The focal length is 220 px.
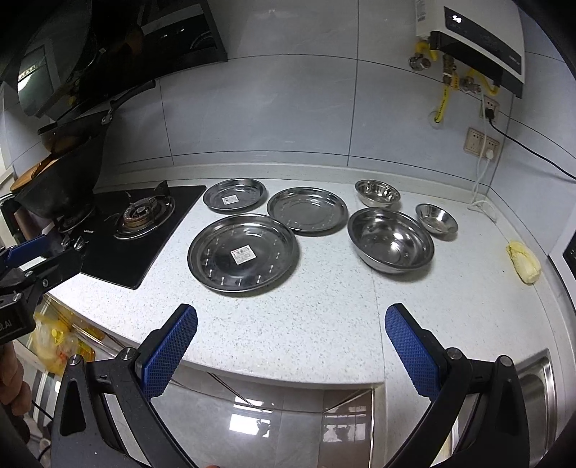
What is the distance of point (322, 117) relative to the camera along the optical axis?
0.521 metres

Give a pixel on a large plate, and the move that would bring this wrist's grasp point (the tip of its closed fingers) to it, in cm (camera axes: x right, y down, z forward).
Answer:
(243,254), offset (-8.6, -1.2, 27.7)

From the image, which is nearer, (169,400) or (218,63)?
(218,63)

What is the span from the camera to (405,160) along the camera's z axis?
564 millimetres

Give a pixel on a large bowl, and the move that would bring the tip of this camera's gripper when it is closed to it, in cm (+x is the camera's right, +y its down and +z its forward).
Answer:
(391, 239), offset (21.5, -3.9, 30.3)

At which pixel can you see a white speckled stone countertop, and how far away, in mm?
[324, 324], 299 mm

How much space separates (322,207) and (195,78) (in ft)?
1.688

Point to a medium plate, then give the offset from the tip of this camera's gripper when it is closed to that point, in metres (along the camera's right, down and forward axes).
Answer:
(307, 211), offset (0.042, -0.106, 0.383)

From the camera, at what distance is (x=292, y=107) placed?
51.0 cm

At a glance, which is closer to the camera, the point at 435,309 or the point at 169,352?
the point at 169,352

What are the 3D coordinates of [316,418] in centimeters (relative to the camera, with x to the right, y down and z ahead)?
(11.6, 75.5, 70.9)

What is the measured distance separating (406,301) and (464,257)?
233 mm

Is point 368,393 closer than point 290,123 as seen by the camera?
Yes

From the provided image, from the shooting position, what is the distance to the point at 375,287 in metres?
0.348

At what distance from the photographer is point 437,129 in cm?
47.5

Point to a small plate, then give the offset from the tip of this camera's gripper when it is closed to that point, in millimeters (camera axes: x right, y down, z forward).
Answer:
[234, 194], offset (-148, -161, 448)

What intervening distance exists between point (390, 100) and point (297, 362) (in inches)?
24.54

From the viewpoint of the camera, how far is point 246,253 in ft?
1.337

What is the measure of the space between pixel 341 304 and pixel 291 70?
1.801 ft

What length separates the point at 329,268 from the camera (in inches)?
15.01

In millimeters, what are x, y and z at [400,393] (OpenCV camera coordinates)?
(145, 199, 210)

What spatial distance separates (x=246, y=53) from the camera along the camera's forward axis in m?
0.410
